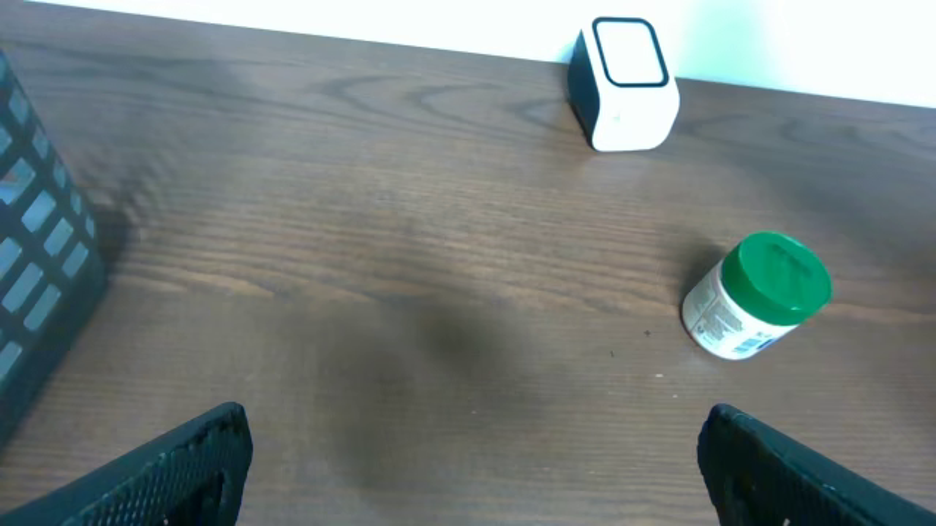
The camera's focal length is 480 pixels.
The gripper's remaining advance to be level with the small bottle is 0.201 meters.
The lateral correction needed for the small bottle is to the right.
